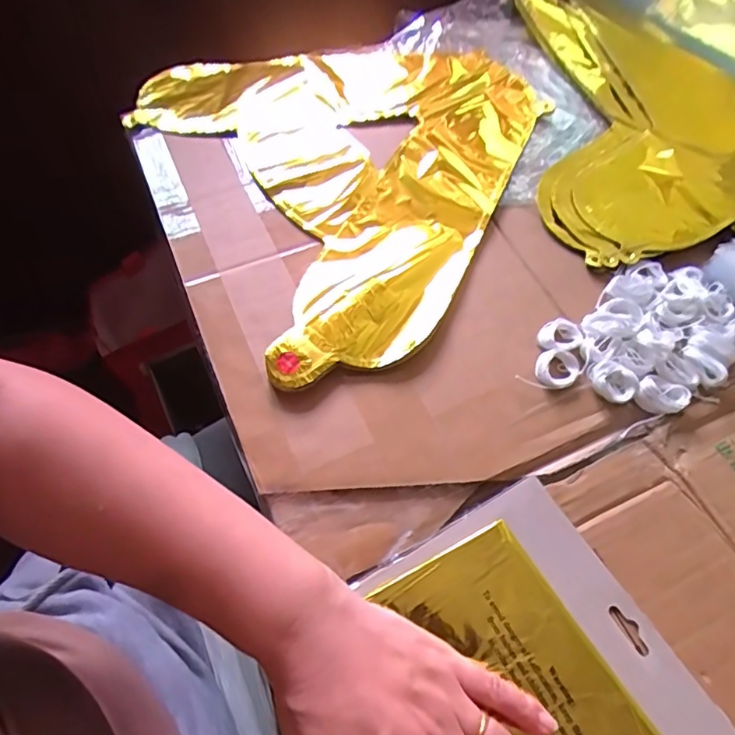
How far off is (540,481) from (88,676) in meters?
0.30

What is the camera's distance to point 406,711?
0.26 metres

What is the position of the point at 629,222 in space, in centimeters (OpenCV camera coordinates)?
(21.8, -12.1, 46.5)

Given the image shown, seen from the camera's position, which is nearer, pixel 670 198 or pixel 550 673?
pixel 550 673

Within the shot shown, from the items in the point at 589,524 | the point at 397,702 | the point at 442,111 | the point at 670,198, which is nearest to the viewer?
the point at 397,702

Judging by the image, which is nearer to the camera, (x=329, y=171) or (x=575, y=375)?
(x=575, y=375)

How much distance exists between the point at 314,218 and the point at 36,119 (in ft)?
0.70

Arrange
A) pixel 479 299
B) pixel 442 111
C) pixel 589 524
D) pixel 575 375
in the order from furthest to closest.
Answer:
pixel 442 111, pixel 479 299, pixel 575 375, pixel 589 524

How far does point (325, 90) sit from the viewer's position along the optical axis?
0.57 m

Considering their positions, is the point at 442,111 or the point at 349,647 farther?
the point at 442,111

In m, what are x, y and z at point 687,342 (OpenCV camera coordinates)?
(0.232, -0.018, 0.404)

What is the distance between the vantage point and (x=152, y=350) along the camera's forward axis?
0.91 m

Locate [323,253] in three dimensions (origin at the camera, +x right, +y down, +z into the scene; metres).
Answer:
(-0.035, -0.092, 0.450)

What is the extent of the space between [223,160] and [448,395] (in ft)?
1.03

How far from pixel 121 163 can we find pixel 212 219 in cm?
14.3

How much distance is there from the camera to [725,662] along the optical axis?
0.30 m

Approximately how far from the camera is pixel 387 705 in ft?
0.83

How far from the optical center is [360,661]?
26.3 centimetres

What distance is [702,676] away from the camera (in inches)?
11.77

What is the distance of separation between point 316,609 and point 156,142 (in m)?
0.46

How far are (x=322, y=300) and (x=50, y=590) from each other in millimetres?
287

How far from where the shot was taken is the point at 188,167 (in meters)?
0.51

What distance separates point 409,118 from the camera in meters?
0.55
